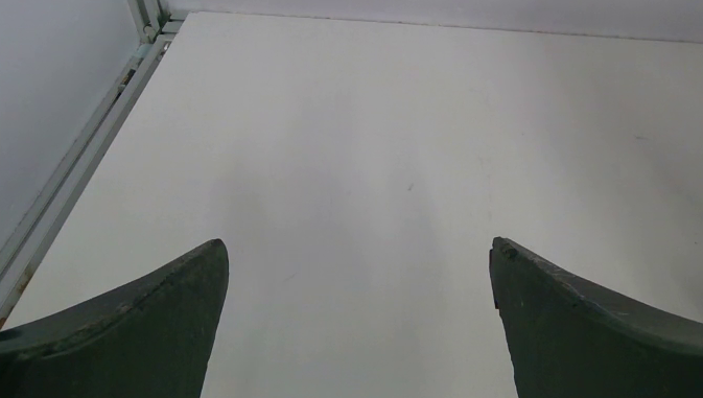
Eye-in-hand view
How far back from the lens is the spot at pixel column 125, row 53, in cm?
48.7
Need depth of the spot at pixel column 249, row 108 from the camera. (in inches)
15.8
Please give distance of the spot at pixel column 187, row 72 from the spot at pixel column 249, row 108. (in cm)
8.5
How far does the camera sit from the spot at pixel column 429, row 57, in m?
0.462
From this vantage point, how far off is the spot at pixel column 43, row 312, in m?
0.270
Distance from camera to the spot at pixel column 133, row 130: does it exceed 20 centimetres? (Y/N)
Y
